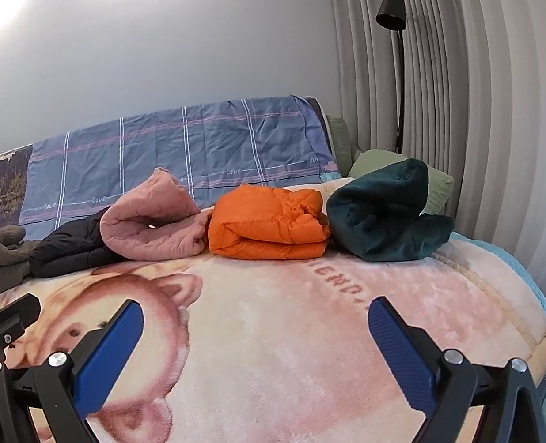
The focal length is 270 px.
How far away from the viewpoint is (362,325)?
302 mm

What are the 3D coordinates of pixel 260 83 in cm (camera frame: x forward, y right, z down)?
(136.1, -6.3, -76.8)

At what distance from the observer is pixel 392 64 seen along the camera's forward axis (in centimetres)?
110.9

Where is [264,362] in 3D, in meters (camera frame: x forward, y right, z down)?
(0.268, -0.007, 0.154)

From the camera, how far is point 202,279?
414mm

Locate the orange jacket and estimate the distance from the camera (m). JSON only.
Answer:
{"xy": [271, 223], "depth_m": 0.464}

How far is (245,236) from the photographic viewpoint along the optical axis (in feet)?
1.520

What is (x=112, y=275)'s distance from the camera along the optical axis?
42.6 centimetres

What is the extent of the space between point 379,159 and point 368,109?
41.5 centimetres

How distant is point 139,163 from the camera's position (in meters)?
1.077

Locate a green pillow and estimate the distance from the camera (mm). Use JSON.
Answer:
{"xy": [434, 183], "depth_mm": 841}

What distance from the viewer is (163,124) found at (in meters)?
1.133

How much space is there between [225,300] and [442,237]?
1.226 ft

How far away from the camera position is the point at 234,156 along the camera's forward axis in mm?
1181

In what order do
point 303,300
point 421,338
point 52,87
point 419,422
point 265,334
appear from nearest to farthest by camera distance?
point 421,338, point 419,422, point 265,334, point 303,300, point 52,87

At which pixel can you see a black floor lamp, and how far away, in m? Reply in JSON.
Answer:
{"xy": [392, 16], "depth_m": 0.724}

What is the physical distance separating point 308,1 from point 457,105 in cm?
114.9

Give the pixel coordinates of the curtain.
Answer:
(505, 113)

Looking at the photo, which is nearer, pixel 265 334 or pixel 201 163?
pixel 265 334

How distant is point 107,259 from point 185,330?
0.968 feet

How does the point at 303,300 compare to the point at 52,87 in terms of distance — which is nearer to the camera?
the point at 303,300
